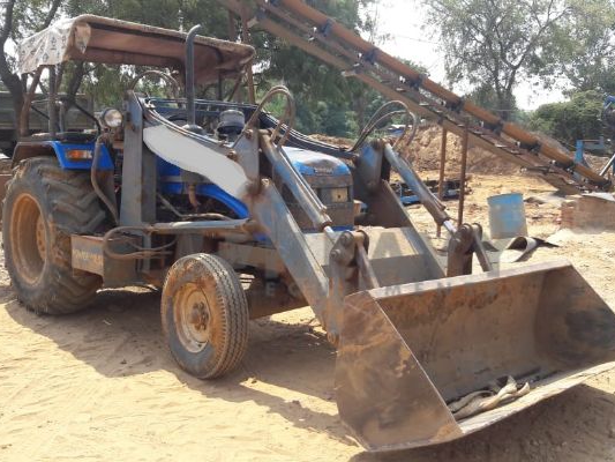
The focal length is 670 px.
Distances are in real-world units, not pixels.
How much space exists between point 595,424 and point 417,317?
3.82 ft

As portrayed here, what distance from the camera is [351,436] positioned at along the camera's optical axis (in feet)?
11.4

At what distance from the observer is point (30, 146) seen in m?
6.35

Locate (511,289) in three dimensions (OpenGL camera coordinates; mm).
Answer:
(1252, -357, -4053)

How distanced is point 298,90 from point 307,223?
55.3ft

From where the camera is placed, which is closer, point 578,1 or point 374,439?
point 374,439

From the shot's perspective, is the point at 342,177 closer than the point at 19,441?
No

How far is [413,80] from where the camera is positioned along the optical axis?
1306cm

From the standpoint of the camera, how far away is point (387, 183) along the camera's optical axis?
17.7 ft

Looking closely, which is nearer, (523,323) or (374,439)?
(374,439)

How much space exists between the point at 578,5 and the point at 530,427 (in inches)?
1102

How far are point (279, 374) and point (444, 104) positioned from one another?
984cm

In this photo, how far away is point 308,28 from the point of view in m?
12.6

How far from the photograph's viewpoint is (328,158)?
16.2ft

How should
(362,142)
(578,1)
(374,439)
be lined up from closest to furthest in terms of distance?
(374,439) → (362,142) → (578,1)

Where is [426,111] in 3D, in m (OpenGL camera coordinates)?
(2.30, 2.31, -12.86)

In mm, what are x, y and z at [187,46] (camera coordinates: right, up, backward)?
(-927, 1426, -5251)

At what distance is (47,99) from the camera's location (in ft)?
20.3

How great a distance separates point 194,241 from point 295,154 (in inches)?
40.6

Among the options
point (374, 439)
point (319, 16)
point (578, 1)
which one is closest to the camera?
point (374, 439)

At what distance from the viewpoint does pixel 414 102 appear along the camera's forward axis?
12970mm

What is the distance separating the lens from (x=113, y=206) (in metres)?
5.74

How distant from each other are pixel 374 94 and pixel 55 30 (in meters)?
29.5
